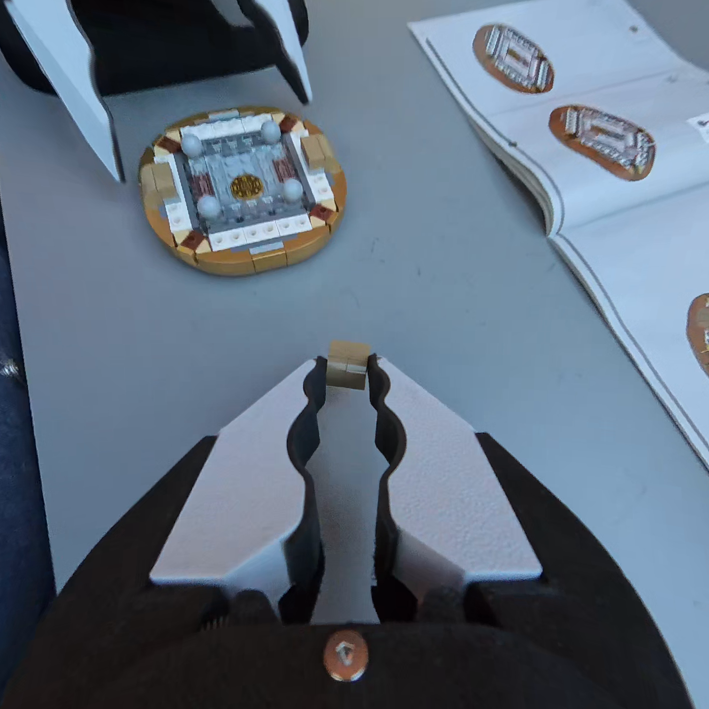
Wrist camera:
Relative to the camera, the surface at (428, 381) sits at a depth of 180 millimetres.
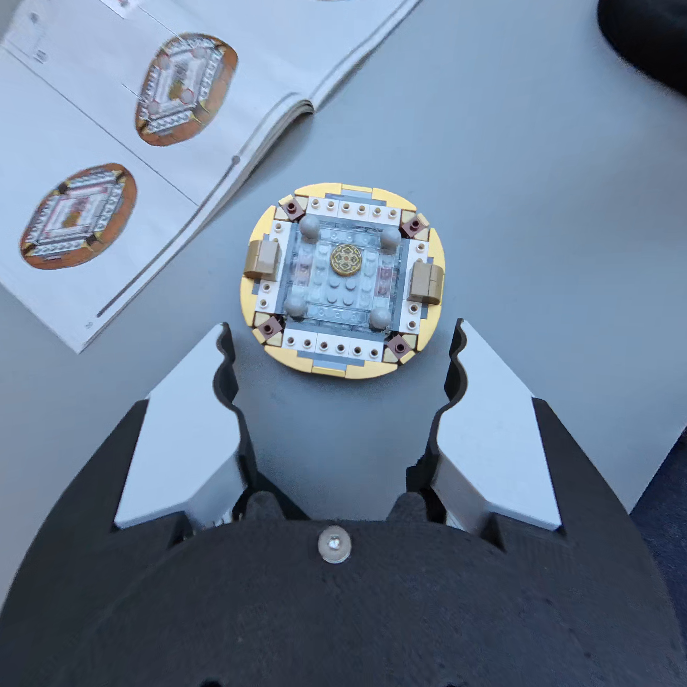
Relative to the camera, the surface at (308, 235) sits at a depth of 141 millimetres.
